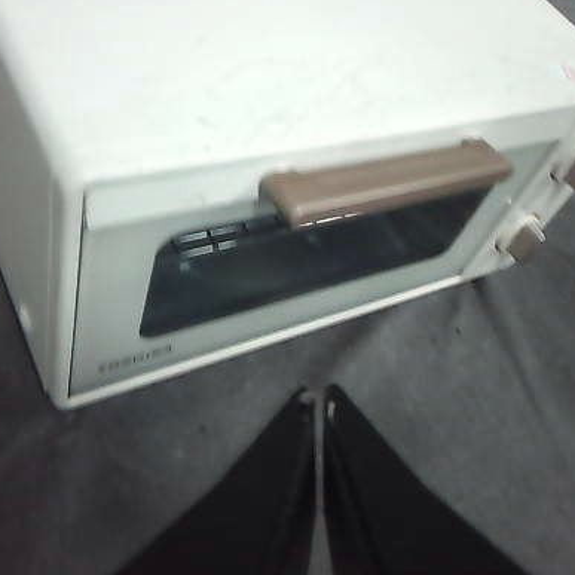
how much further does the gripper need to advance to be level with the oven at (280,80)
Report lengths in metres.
About 0.212 metres.
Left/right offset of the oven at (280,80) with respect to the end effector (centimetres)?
Left by 2.0 centimetres.
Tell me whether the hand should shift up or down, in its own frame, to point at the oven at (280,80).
Up.
